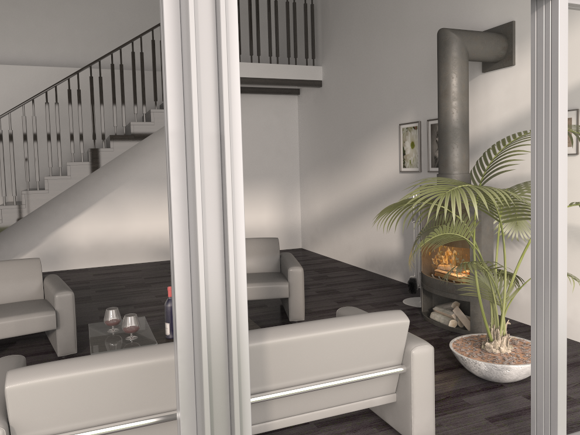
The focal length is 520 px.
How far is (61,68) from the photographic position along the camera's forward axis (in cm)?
754

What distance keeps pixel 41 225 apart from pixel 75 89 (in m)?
2.06

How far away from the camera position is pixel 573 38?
3.98m

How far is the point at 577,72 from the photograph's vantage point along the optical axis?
397 cm

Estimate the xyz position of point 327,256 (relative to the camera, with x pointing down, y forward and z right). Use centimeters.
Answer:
(62, 829, 60)

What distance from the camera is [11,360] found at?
2.58 m

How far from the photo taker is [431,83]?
561 cm

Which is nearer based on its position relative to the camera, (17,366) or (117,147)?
(17,366)

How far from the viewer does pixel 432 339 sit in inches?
170

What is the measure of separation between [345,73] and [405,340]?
5409 mm

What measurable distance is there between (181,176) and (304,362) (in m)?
1.17

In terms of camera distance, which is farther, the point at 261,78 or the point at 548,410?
the point at 261,78

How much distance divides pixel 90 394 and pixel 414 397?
5.06 feet

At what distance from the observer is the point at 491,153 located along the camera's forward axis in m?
4.86

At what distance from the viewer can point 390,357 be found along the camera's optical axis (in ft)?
8.73

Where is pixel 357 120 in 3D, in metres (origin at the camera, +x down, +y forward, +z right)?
(-1.34, 7.13, 0.93)

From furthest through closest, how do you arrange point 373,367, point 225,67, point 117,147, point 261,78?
point 261,78 → point 117,147 → point 373,367 → point 225,67

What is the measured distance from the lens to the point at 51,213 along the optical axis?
7662 millimetres

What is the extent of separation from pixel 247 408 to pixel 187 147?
909mm

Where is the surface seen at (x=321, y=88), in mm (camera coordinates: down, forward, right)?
(-2035, 8085, 497)

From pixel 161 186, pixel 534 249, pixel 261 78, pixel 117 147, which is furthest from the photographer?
pixel 161 186

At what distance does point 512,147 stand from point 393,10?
12.0 ft

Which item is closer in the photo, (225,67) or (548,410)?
(225,67)
